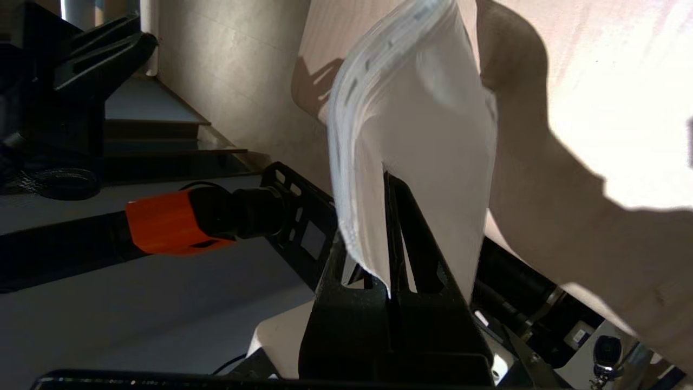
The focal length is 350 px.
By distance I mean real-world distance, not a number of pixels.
**Question:** So how far is pixel <550, 117> from pixel <536, 119>?
**Answer:** 0.009 m

**Question:** Could you estimate how far pixel <84, 164> is from the camera?
**Answer:** 0.243 m

**Question:** How far away from the viewer does pixel <536, 119> sit?
**Answer:** 0.248 m

